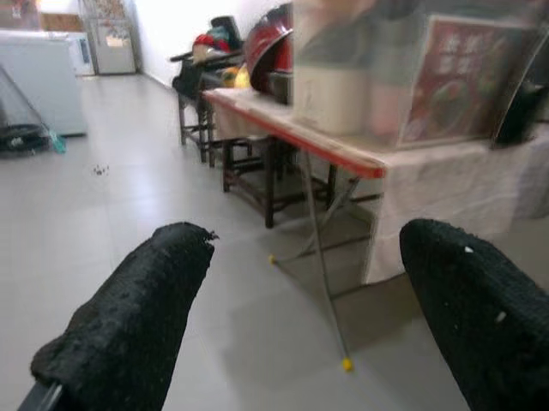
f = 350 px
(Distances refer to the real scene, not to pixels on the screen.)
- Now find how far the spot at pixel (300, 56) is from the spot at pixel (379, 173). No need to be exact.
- 278 mm
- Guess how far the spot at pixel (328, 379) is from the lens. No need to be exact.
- 909 mm
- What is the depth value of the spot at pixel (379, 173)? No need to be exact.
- 514 mm
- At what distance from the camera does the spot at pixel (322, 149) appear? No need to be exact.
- 575 mm
